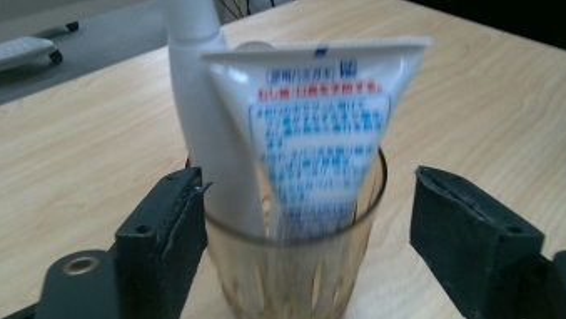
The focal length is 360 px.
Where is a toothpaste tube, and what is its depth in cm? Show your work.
Pixel: (339, 94)
Endpoints: (316, 46), (329, 233)
Apparent size = sqrt((329 - 316)^2 + (233 - 46)^2) = 187 px
True size: about 6.7 cm
Distance = focal length * true size / apparent size = 360 * 6.7 / 187 = 12.9 cm
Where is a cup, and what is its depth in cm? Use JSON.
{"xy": [289, 278], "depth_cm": 14.9}
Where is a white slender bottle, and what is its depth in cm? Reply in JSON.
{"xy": [219, 152], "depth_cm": 15.1}
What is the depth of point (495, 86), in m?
0.35
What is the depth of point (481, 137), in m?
0.30
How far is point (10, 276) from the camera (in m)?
0.22
